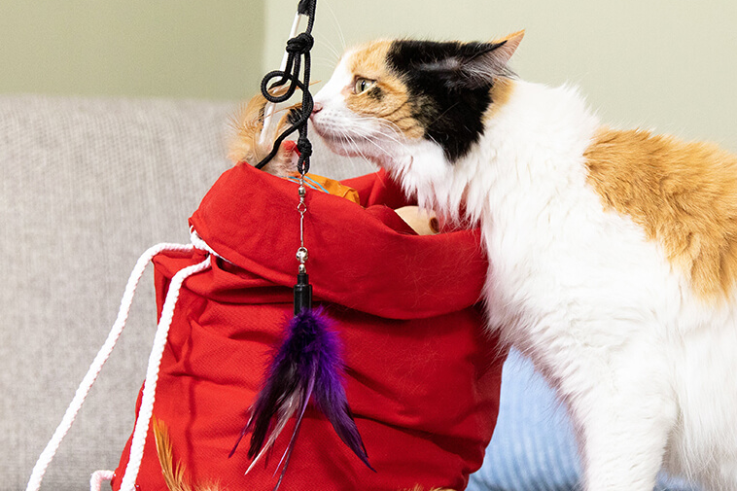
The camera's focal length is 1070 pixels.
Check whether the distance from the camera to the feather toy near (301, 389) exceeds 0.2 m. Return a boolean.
true

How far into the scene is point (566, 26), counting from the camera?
~1.181 m

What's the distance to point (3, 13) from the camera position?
~1.436 m

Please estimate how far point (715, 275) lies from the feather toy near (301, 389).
~0.228 m

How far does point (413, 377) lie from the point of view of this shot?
~0.612 m

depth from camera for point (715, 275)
~0.574 m

